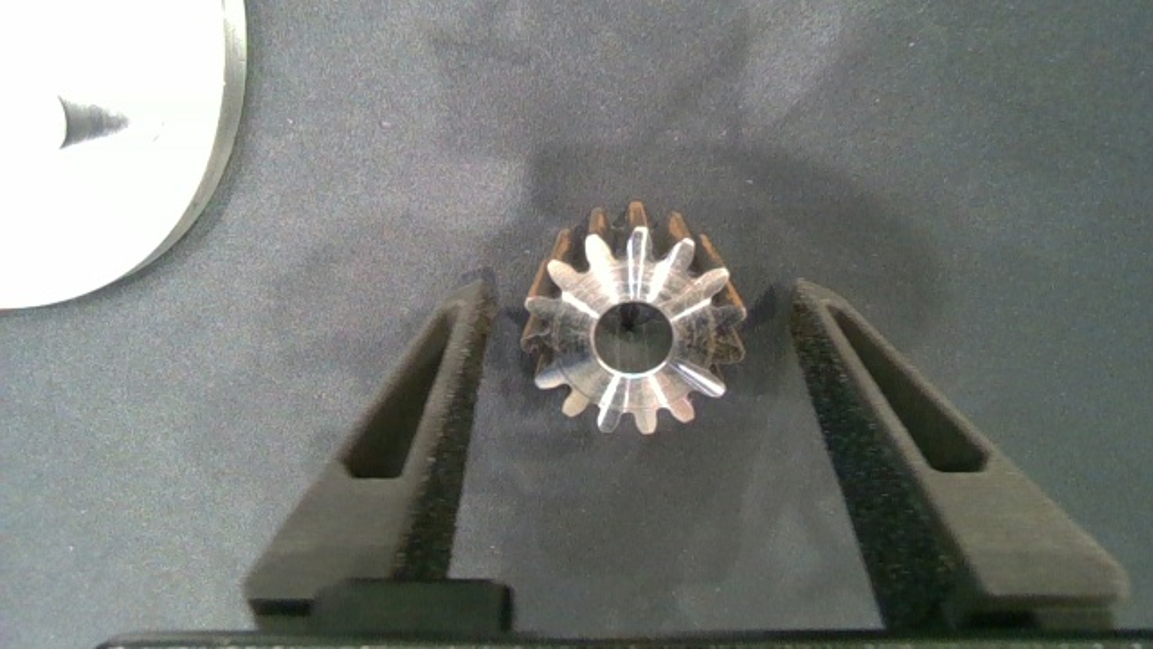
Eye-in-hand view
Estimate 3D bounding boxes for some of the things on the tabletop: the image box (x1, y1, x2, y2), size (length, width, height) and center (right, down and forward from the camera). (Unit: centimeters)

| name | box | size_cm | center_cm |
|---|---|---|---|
| metal gear | [522, 202, 746, 434] | [3.9, 3.9, 2.9] | [1.1, -0.3, 12.1] |

